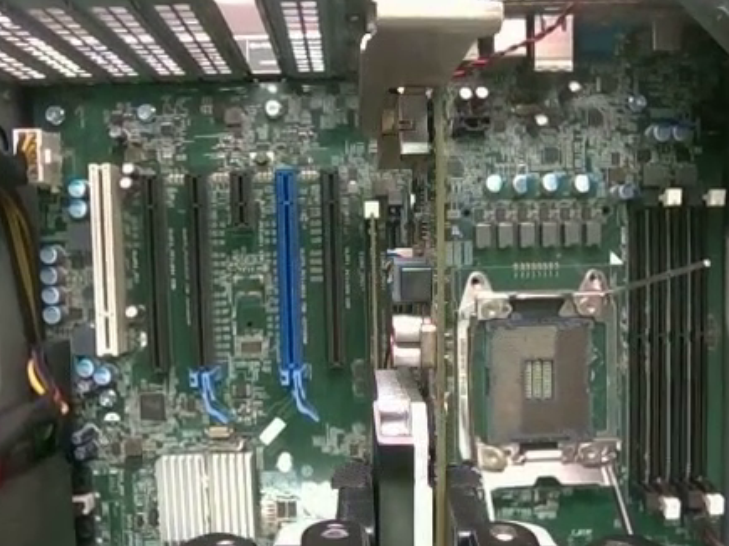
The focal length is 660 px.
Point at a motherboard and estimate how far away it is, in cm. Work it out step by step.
Position in the image: (238, 253)
Endpoints: (47, 326), (718, 286)
Size in the image = √((718 - 47)² + (326 - 286)²) = 672 px
Physical size ≈ 31.7 cm
Depth = focal length × physical size / size in the image = 660 × 31.7 / 672 = 31.1 cm
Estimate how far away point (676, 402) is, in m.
0.313
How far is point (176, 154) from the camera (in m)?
0.304
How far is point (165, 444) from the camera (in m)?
0.309
